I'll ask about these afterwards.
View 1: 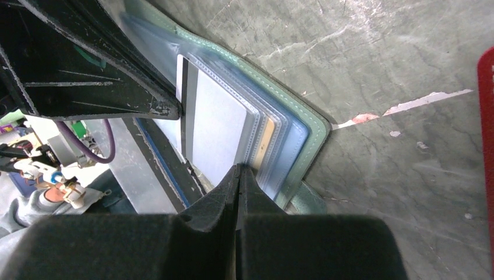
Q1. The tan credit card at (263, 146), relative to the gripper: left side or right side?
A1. right

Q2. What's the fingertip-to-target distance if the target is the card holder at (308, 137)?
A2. 5.0 centimetres

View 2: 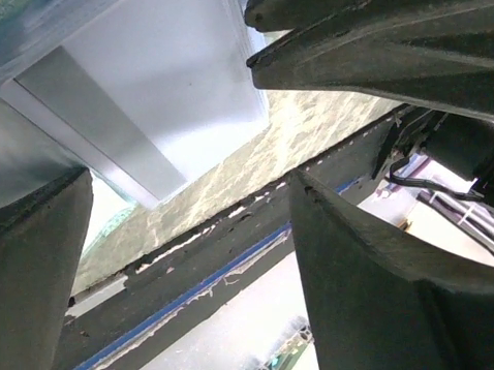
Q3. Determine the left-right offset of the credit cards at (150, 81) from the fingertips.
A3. left: 0.9 centimetres

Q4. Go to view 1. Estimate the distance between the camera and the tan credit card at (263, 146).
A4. 13.0 centimetres

